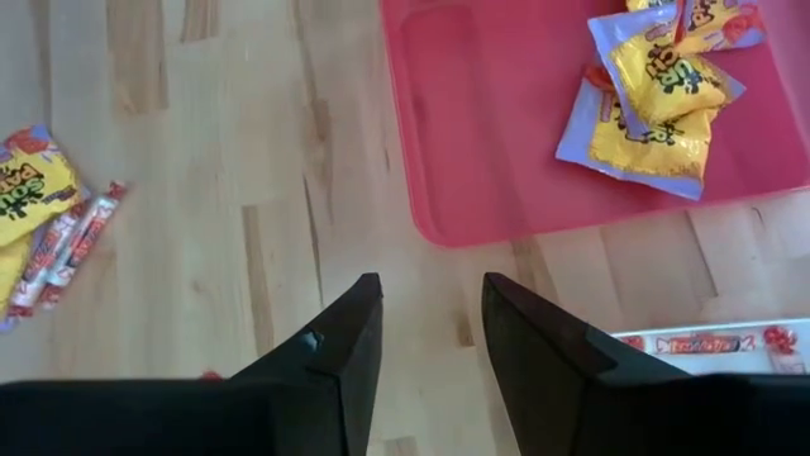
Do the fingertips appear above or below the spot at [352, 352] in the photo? above
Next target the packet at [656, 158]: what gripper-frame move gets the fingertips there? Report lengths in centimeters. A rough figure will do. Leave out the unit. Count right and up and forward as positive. 14, 1, 14
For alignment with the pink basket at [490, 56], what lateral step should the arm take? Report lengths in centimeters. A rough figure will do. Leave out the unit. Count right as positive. 5
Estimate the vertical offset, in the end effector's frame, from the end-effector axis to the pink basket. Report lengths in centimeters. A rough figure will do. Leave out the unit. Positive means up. 6
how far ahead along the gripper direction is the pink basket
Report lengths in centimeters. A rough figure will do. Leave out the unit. 20
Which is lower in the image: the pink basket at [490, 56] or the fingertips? the fingertips
